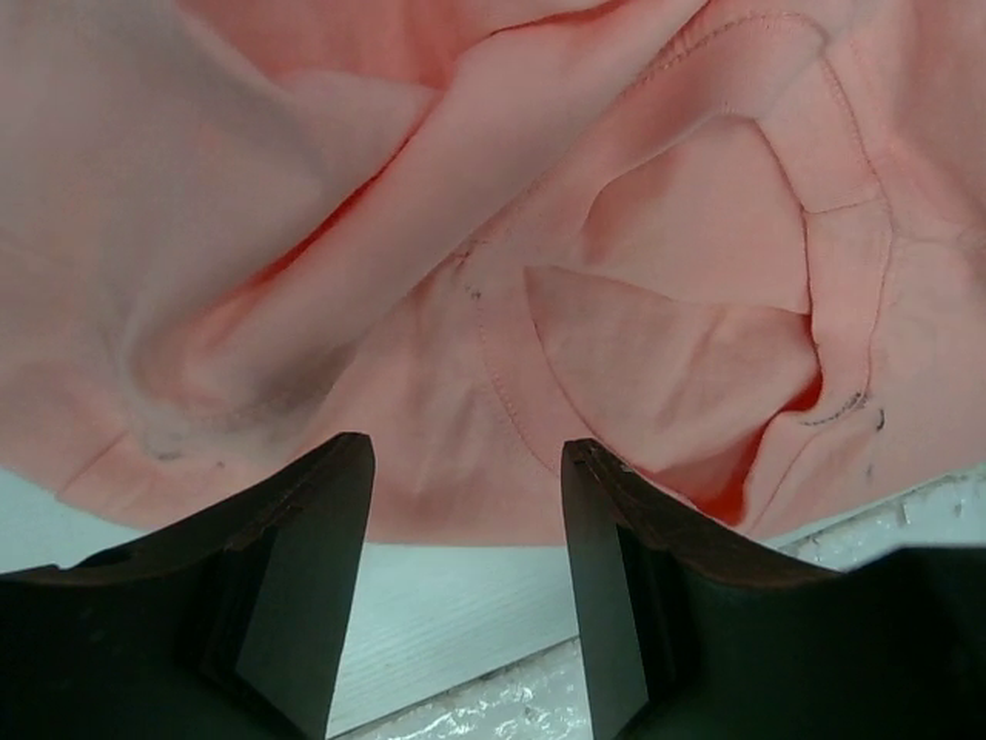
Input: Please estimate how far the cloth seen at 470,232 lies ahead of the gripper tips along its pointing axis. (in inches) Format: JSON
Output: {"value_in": 1.0}
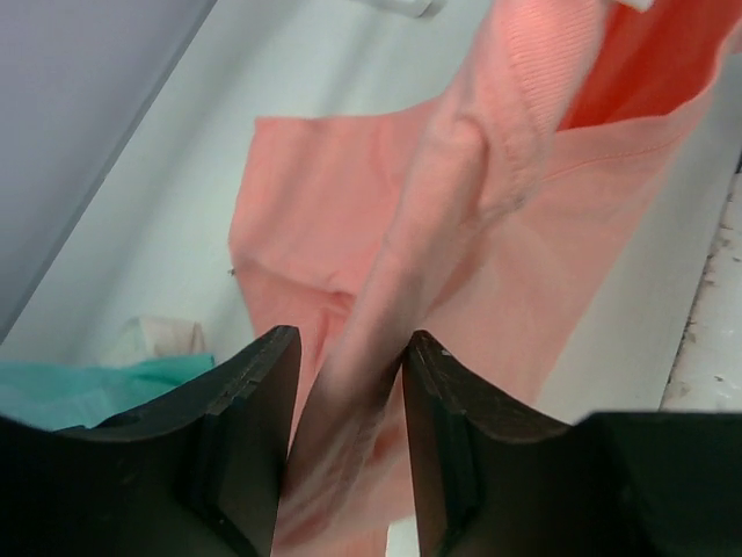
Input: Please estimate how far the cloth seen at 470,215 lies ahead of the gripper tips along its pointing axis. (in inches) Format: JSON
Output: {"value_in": 0.5}
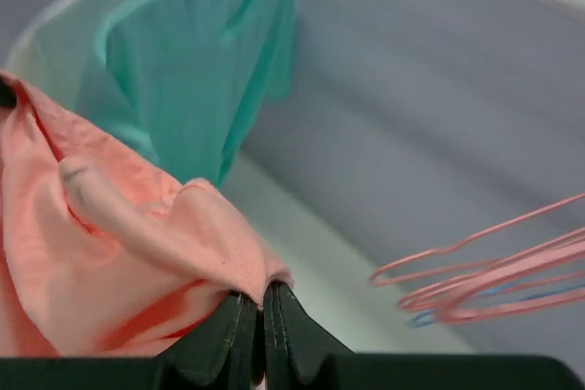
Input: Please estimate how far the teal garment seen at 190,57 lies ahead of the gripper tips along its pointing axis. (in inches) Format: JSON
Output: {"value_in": 15.2}
